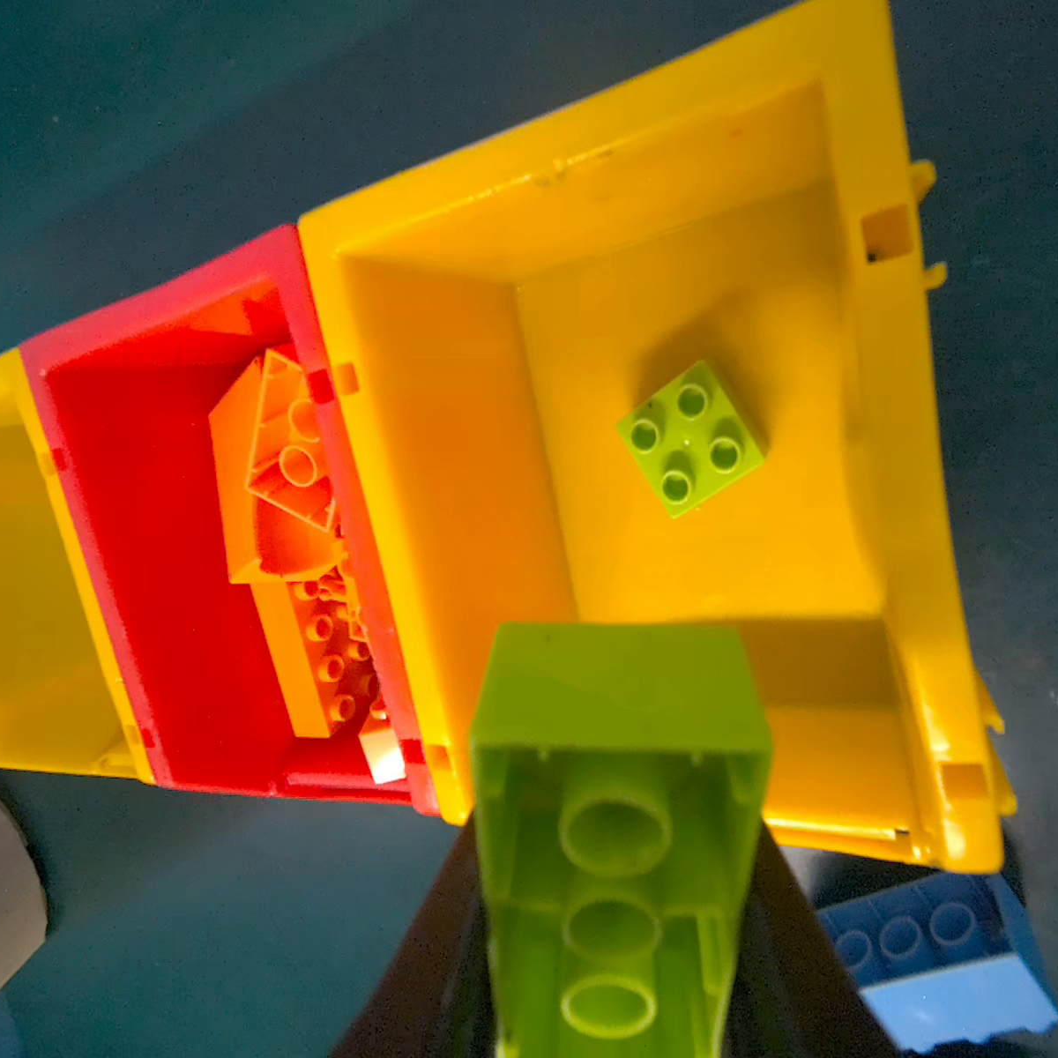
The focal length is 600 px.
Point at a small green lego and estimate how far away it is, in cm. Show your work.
Position in the image: (619, 736)
Edge pixels: (478, 841), (756, 841)
Apparent size = 756 - 478 = 278 px
Physical size ~ 3.0 cm
Distance from the camera = focal length * physical size / apparent size = 600 * 3.0 / 278 = 6.5 cm
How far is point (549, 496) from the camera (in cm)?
19.9
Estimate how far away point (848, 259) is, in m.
0.095
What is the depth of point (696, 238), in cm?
17.4
